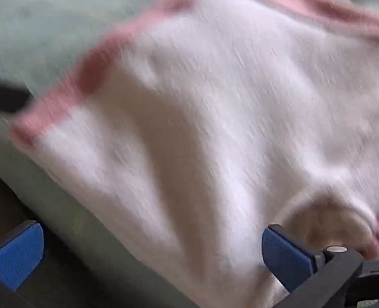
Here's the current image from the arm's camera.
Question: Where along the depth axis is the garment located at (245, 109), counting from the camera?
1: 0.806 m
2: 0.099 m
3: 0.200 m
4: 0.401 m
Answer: 3

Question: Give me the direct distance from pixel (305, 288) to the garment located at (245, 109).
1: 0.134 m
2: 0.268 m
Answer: 1

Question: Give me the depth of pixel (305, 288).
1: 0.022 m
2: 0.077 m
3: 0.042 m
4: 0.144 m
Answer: 2

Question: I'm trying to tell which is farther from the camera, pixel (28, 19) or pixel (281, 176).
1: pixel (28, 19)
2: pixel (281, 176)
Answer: 1

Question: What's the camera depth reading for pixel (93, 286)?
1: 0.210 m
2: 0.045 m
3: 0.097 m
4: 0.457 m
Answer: 1

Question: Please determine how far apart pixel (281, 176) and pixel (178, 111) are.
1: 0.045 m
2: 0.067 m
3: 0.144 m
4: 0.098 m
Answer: 2

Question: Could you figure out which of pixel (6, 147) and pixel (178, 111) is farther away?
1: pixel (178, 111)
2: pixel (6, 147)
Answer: 2

